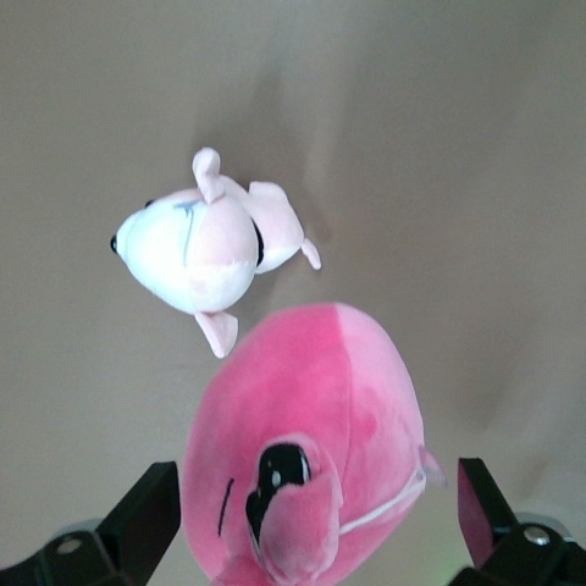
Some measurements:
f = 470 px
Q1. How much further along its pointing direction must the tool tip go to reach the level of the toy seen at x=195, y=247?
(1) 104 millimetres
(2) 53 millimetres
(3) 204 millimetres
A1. 3

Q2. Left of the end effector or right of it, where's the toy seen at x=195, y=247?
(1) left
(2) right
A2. 1

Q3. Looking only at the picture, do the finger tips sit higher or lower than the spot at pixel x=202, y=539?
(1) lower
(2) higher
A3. 2

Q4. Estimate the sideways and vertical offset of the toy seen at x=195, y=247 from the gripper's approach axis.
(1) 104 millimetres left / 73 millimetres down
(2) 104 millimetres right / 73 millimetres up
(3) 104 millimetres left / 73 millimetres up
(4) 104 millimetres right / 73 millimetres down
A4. 3

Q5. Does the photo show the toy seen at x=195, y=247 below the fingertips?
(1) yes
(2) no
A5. 2

